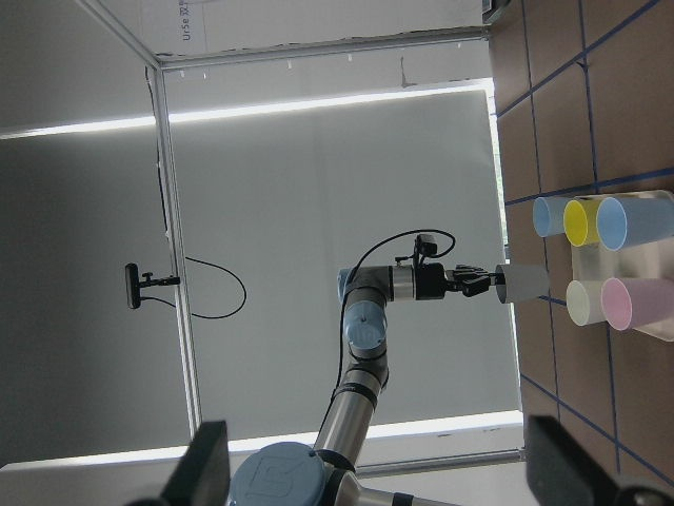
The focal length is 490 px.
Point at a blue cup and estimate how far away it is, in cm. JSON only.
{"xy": [549, 208], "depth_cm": 90.9}
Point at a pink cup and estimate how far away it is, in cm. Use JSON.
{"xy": [633, 303], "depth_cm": 67.6}
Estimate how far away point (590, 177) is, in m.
0.905
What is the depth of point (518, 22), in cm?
114.1
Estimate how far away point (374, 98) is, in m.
2.114
